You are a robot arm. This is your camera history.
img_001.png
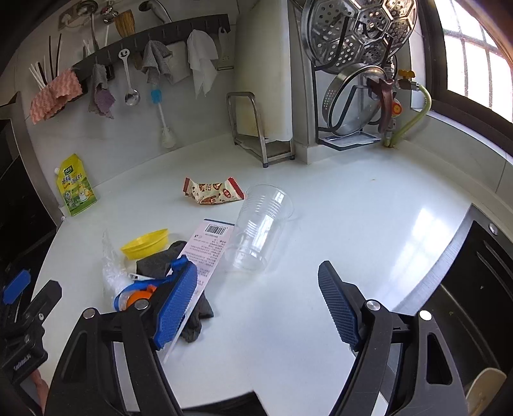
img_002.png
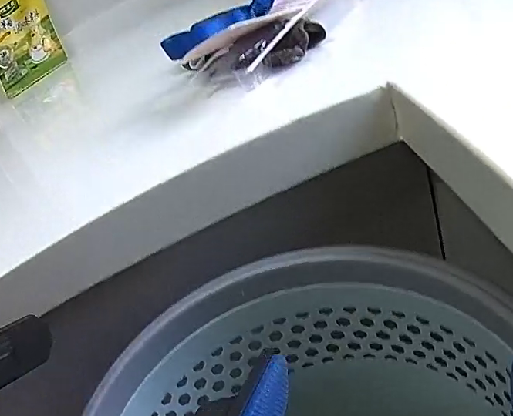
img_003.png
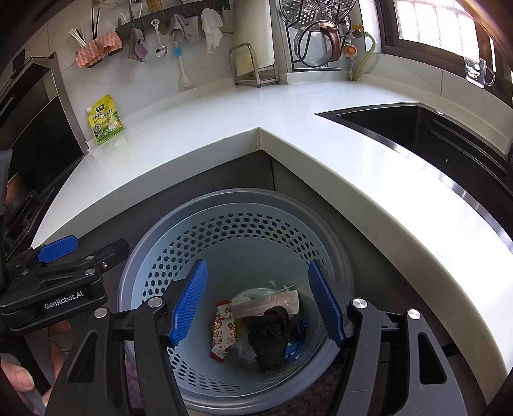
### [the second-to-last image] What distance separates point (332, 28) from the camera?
334 millimetres

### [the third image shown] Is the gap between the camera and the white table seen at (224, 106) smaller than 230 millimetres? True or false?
False

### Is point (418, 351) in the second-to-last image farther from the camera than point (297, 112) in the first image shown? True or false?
False

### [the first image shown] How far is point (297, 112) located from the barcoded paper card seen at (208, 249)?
342 millimetres

